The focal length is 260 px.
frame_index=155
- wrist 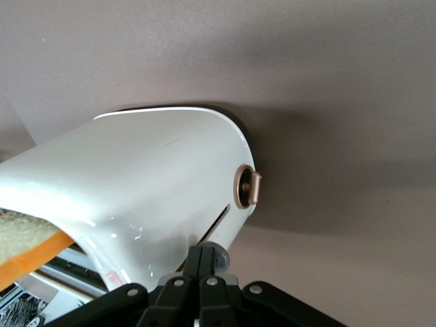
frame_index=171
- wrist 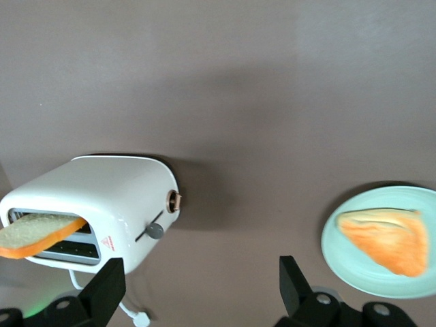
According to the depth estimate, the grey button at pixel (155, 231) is 35.9 cm from the camera.
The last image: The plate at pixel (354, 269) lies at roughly 42.7 cm from the camera.
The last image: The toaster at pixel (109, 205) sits 33.0 cm from the camera.
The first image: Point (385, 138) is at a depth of 20.0 cm.
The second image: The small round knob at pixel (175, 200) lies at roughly 43.3 cm from the camera.
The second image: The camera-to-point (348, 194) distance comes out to 39.6 cm.
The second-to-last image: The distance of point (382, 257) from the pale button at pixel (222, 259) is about 18.6 cm.
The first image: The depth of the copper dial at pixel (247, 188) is 22.8 cm.
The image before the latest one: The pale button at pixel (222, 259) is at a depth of 15.6 cm.
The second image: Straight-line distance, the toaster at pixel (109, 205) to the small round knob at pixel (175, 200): 12.2 cm.
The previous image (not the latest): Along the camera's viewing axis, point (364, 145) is 21.0 cm out.
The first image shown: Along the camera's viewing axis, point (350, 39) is 18.0 cm out.
